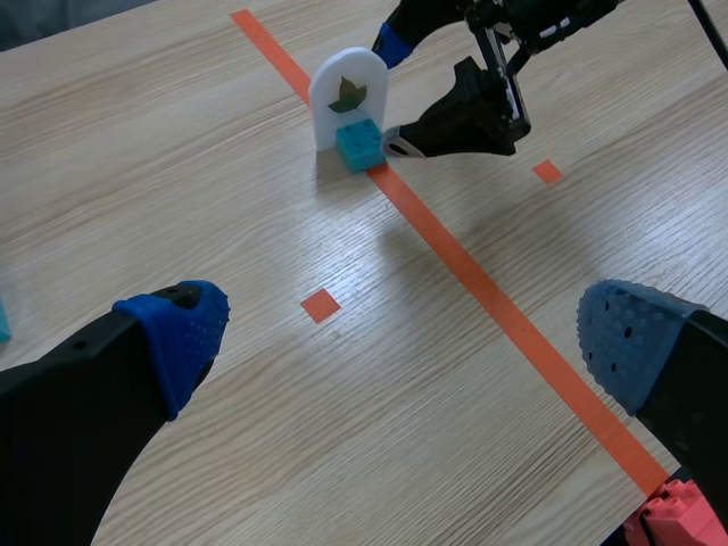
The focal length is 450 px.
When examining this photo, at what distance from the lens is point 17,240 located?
322 millimetres

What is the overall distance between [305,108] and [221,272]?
0.536ft

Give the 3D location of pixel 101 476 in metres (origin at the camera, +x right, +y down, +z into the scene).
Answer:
(-0.045, 0.033, 0.075)

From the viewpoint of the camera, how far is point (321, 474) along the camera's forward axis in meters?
0.258

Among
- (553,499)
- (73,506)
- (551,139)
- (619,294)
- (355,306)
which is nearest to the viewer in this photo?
(73,506)

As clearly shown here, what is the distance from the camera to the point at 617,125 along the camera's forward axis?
0.374 meters

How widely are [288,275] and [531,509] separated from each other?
208 mm

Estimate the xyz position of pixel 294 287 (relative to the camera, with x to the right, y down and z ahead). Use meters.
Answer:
(-0.051, 0.004, 0.309)

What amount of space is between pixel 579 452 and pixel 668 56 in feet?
1.233

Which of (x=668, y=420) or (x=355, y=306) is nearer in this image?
(x=668, y=420)

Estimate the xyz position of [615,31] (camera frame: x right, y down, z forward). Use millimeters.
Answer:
(238, -240, 424)

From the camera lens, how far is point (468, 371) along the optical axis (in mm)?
285

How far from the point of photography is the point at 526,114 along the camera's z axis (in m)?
0.258

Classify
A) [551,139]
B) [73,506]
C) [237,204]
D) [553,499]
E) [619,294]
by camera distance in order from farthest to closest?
[551,139] > [237,204] > [553,499] > [619,294] > [73,506]

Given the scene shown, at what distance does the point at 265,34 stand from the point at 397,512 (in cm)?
41.6

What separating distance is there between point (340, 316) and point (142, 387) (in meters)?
0.218

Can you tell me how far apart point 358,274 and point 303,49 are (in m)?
0.238

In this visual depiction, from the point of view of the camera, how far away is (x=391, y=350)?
29.0 cm

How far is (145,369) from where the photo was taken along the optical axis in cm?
8.3

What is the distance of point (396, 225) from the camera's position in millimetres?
330

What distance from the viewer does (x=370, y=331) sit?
0.969 ft

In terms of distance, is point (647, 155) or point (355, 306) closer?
point (355, 306)

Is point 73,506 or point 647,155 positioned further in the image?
point 647,155
